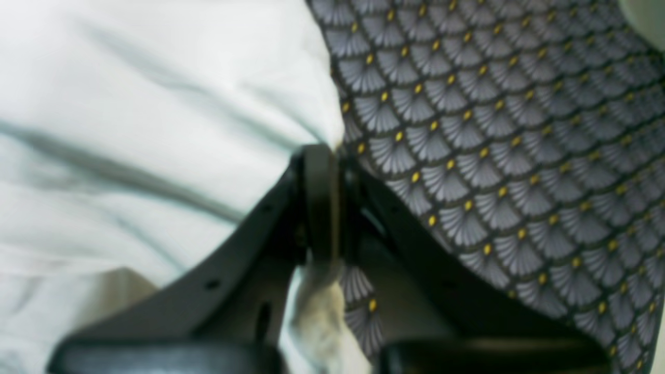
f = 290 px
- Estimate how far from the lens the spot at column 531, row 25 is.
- 22.8 cm
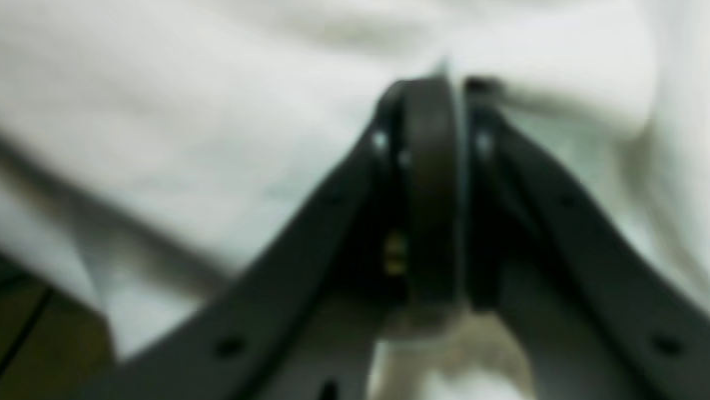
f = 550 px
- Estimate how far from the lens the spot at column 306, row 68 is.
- 12.0 cm
